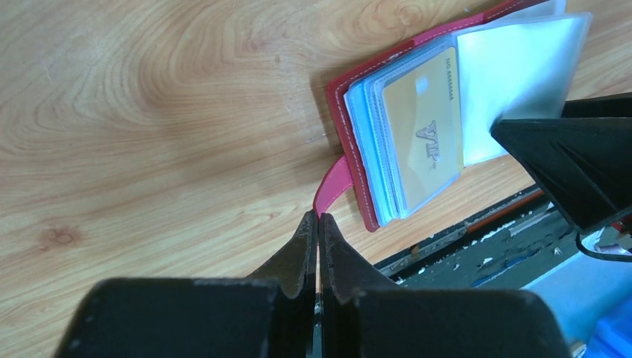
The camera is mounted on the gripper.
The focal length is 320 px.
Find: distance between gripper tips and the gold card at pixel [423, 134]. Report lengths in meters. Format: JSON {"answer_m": 0.083}
